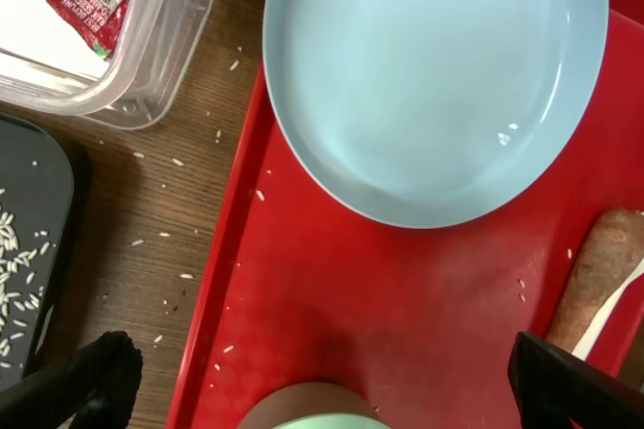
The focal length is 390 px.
**Estimate how far the red-and-white wrapper located at (92, 18) sits to the left or right of the gripper tips.**
Taken left-right from the claw, the red-and-white wrapper located at (92, 18) is located 10.5 cm left.

**How far is it, along the gripper's heading, from the fingertips to the red-and-white wrapper located at (92, 18)?**
In the pointing direction, the distance still to close between the jaws and the red-and-white wrapper located at (92, 18) is 12.5 cm.

**As the gripper's camera sees it, which way, up or down, to aim at the red-and-white wrapper located at (92, 18)?**
As shown by the wrist cam, the gripper reaches the red-and-white wrapper located at (92, 18) in aim by moving up.

